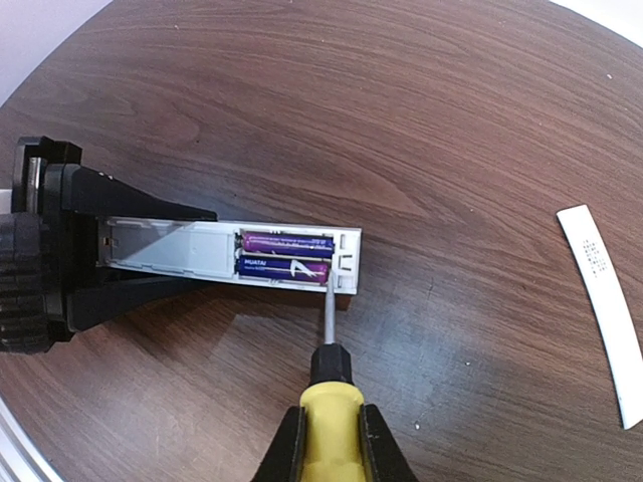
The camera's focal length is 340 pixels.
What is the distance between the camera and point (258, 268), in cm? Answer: About 16 cm from the camera.
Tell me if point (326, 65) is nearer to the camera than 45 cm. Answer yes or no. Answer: yes
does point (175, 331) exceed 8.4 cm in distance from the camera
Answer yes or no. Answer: yes
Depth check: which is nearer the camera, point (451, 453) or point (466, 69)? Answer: The closer one is point (451, 453).
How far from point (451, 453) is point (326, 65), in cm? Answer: I get 30 cm.
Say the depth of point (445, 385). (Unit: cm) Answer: Depth: 16 cm.
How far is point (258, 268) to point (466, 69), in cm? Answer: The distance is about 25 cm.
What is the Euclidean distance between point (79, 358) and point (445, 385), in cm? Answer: It comes to 23 cm.
